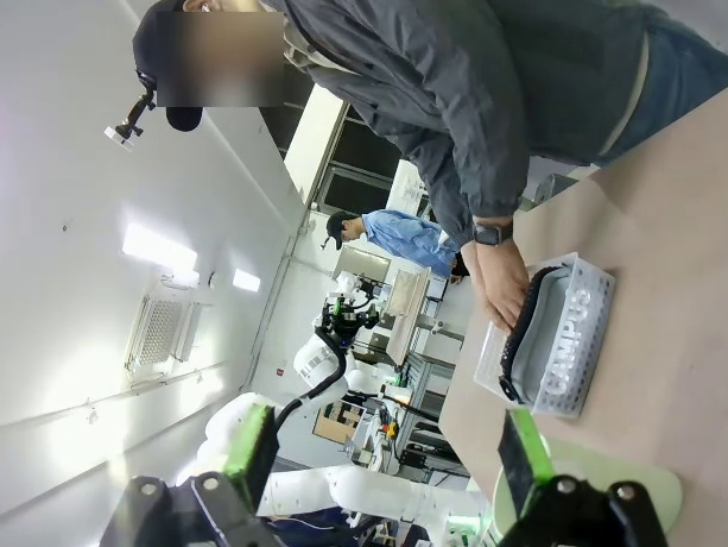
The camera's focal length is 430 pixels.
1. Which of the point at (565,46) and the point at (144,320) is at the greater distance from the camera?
the point at (144,320)
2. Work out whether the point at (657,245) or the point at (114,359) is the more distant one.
the point at (114,359)
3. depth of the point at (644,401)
40.7 cm
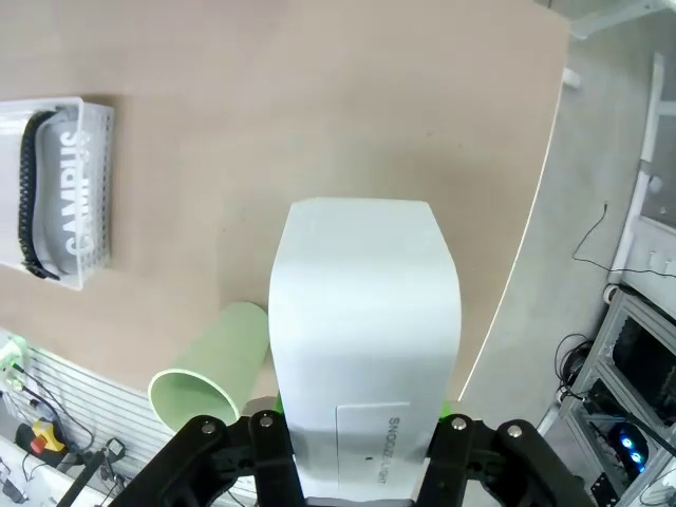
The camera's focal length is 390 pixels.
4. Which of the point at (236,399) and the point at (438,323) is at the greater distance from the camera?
the point at (236,399)
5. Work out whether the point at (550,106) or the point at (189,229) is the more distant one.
the point at (189,229)
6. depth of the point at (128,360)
52.6 cm
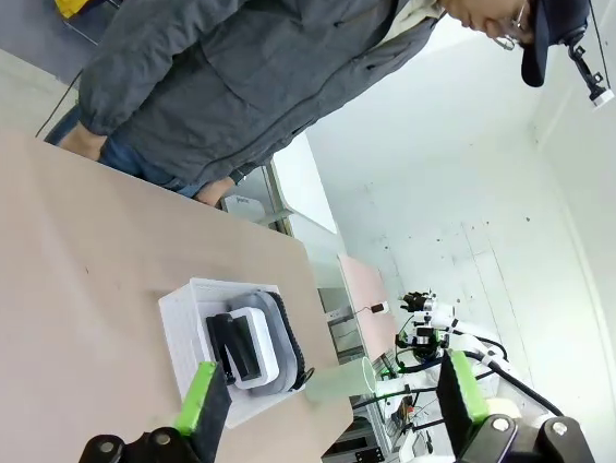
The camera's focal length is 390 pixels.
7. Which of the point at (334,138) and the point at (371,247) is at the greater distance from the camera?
the point at (371,247)
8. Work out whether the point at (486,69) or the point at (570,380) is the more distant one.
the point at (570,380)
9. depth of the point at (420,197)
421.3 cm
